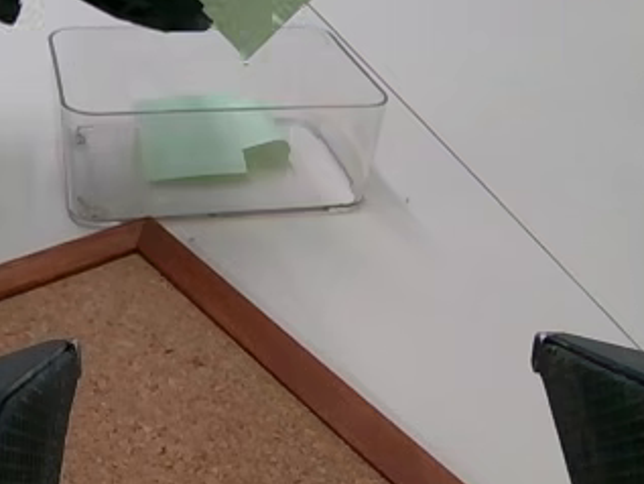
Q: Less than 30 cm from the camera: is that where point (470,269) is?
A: no
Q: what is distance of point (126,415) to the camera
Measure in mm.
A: 258 mm
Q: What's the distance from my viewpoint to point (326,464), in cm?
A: 24.8 cm
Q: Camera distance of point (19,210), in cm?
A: 35.9 cm
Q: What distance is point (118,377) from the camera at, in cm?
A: 27.2 cm
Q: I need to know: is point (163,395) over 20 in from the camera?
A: no
